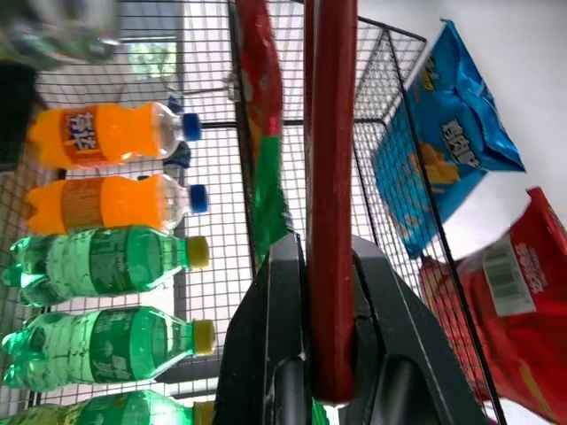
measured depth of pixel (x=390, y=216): 461 mm.
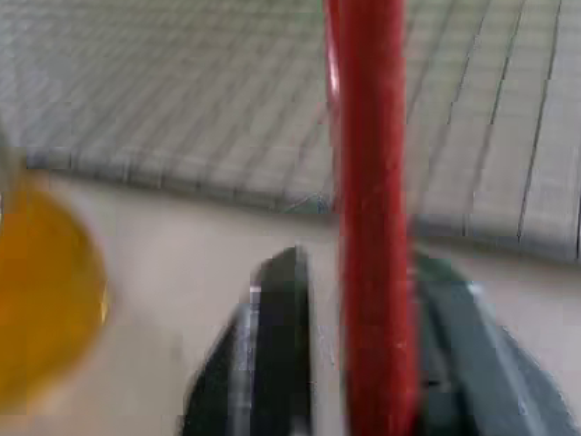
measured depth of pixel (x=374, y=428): 60 mm.
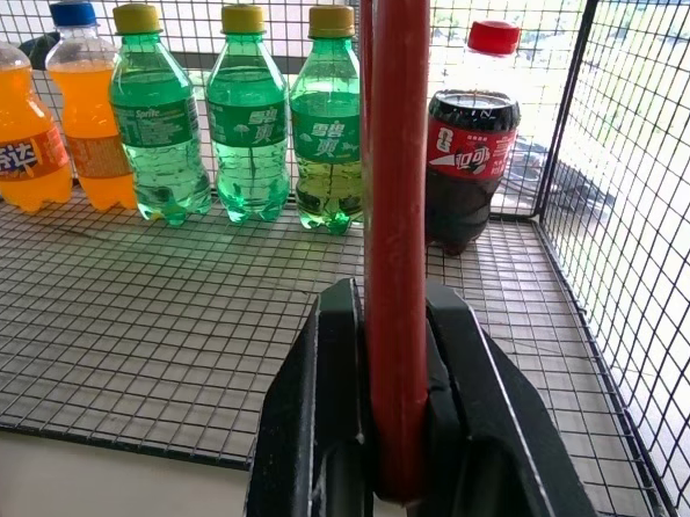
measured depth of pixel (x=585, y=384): 254 mm.
